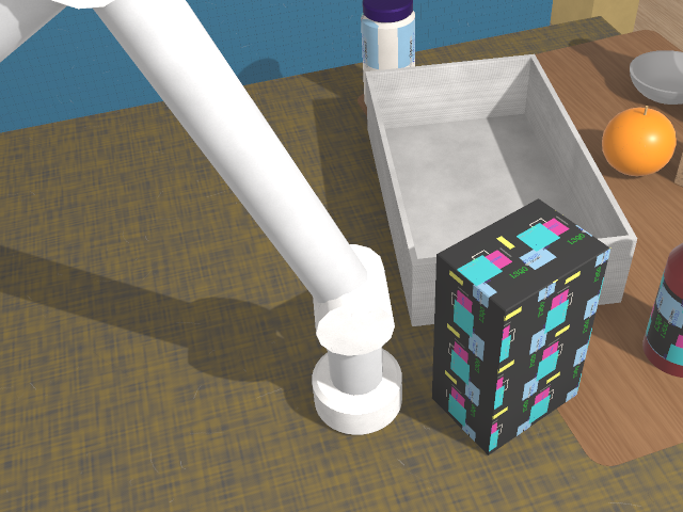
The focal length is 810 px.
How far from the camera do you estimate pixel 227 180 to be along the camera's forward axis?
487 mm

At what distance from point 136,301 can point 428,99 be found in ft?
1.31

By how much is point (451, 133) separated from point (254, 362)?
1.253 ft

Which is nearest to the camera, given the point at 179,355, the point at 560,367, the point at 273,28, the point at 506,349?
the point at 506,349

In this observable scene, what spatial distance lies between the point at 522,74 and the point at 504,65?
0.084 feet

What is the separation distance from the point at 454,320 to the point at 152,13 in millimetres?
295

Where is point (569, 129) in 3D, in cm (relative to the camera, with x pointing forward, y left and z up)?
(80.3, -22.5, 12.5)

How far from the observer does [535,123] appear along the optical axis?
91.6cm

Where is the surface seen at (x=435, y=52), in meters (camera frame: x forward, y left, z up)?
(1.074, -0.125, 0.269)

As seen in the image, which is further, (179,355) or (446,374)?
(179,355)

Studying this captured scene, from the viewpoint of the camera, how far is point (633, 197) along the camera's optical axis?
2.746 ft

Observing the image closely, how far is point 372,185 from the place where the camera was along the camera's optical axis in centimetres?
87.7

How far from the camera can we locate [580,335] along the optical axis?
600mm

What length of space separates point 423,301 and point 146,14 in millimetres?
378

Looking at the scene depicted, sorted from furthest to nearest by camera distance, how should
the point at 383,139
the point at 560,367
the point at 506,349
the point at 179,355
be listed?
the point at 383,139
the point at 179,355
the point at 560,367
the point at 506,349

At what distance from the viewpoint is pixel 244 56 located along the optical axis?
1.19 metres

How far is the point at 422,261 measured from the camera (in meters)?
0.67

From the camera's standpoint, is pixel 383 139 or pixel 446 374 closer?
pixel 446 374

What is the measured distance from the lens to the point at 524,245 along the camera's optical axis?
1.823 ft

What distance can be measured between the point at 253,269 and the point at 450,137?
29.1cm

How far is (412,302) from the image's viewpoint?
2.311 ft

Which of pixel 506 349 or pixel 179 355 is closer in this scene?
pixel 506 349

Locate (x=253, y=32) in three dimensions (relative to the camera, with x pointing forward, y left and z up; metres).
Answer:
(1.166, 0.126, 0.321)
